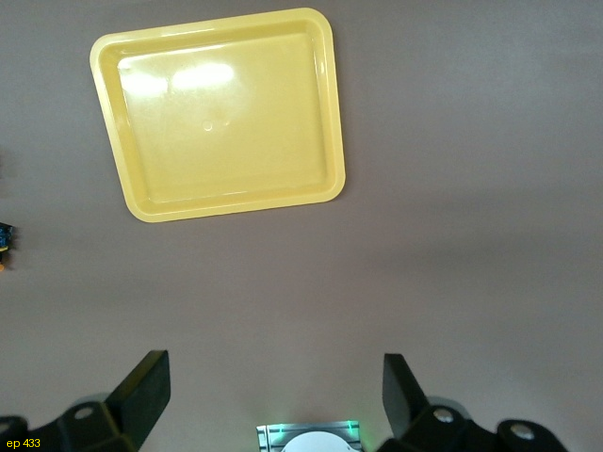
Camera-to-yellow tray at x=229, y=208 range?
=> Approximately 56.0 centimetres.
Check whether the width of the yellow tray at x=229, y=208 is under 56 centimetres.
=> Yes.
